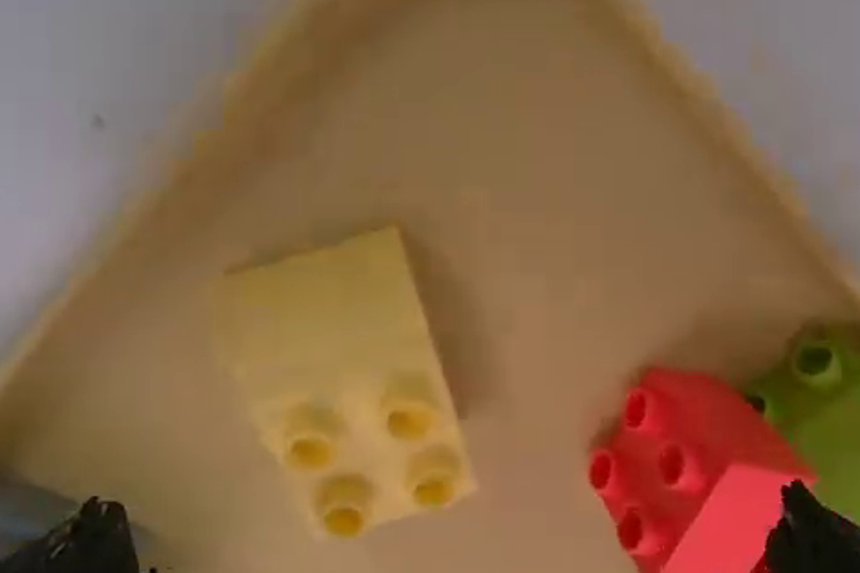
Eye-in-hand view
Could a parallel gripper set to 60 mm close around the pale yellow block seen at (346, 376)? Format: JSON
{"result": true}

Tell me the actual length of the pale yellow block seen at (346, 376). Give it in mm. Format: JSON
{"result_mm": 50}

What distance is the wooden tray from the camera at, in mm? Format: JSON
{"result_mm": 121}

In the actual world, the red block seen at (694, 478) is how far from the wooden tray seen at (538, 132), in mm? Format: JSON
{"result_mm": 66}

